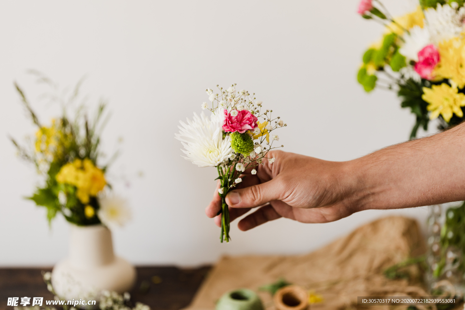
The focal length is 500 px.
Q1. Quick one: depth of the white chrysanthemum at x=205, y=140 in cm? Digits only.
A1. 57.9

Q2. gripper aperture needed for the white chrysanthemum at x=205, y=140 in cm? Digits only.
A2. 6.4

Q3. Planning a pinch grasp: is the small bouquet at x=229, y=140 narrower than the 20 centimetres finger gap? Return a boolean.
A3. True

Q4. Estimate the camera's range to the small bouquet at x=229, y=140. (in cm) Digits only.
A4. 57.4

